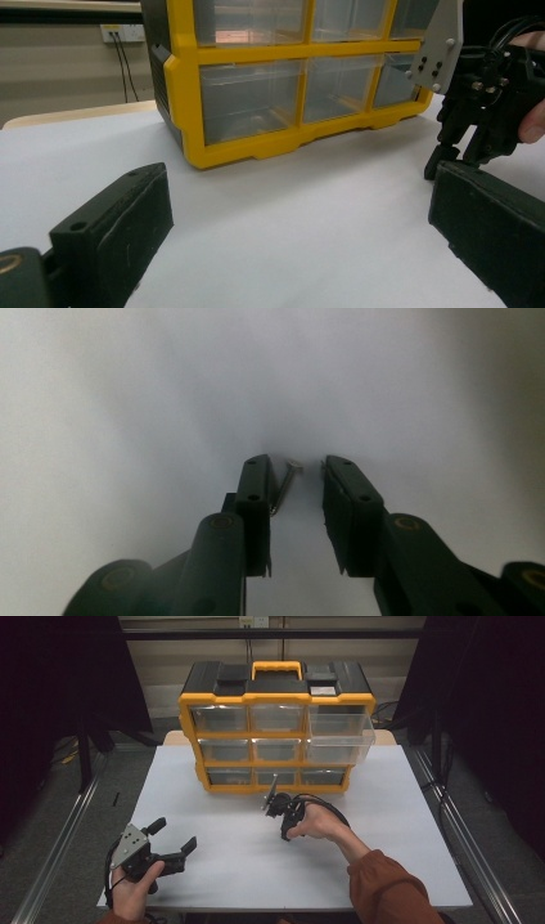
Q1. If you stretched a string from the white worktop at pixel (130, 404) straight to point (106, 331), how long would it be? Use a full sentence.
A1. The white worktop at pixel (130, 404) and point (106, 331) are 1.1 inches apart.

Q2. quick q: point (387, 537) farther from cam than the white worktop at pixel (130, 404)?
A2. No.

Q3. Is the camera more than 8.3 inches away from the small screw at pixel (284, 487)?
A3. No.

Q4. Range to point (380, 365)? Use a full sentence.
A4. The image puts point (380, 365) at a depth of 4.0 inches.

Q5. Is point (344, 547) farther from the camera than point (93, 461)?
A5. No.

Q6. Which is farther from the spot the photo was taken from, point (106, 331) or point (203, 535)? Use a full sentence.
A6. Of point (106, 331) and point (203, 535), the one sitting further away is point (106, 331).

